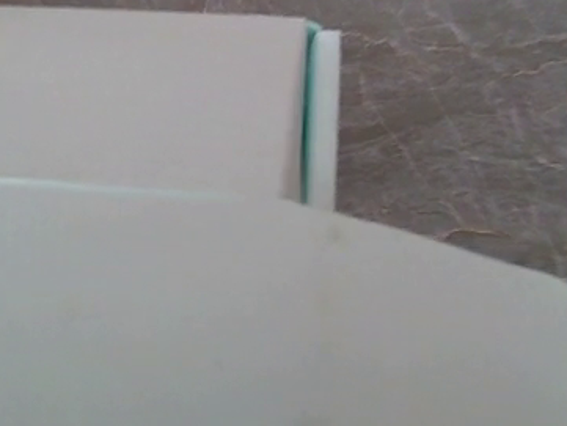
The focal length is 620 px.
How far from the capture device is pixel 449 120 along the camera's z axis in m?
0.186

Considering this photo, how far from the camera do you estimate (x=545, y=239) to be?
0.558ft

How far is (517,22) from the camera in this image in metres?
0.202

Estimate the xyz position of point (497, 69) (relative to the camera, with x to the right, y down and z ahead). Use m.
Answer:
(0.065, -0.044, 0.194)

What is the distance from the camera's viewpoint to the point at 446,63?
0.195m

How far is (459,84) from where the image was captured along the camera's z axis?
0.192m

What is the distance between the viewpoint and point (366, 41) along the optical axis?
199 millimetres

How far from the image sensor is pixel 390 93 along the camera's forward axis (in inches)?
7.47

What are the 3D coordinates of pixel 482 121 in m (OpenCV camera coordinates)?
(0.058, -0.027, 0.186)

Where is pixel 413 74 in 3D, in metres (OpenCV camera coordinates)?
(0.040, -0.043, 0.193)

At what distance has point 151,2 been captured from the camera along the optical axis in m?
0.206

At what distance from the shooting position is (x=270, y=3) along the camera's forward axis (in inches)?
8.07
